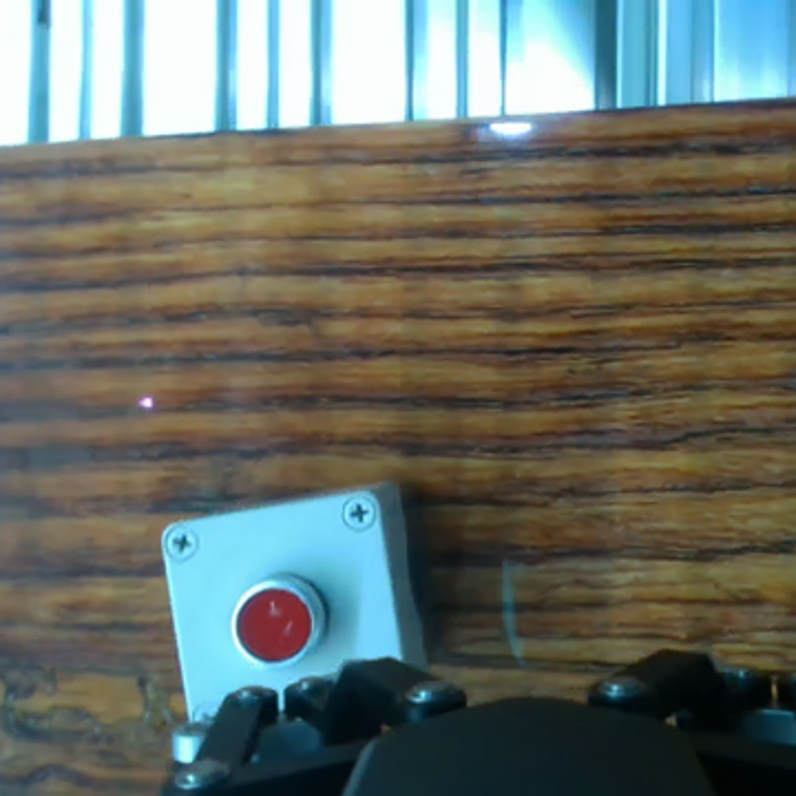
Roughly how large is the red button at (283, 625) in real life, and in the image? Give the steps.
Actual size ≈ 2.3 cm
Edge pixels: (237, 625), (312, 625)
Apparent size = 312 - 237 = 75 px
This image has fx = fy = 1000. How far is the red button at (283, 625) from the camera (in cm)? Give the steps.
Depth = focal length · actual size / apparent size = 1000 · 2.3 / 75 = 30.7 cm
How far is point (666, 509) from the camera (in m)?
0.397
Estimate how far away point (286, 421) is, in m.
0.404
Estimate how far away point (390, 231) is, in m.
0.404
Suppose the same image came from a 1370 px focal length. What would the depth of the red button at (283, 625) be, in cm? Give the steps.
Depth = focal length · actual size / apparent size = 1370 · 2.3 / 75 = 42.0 cm
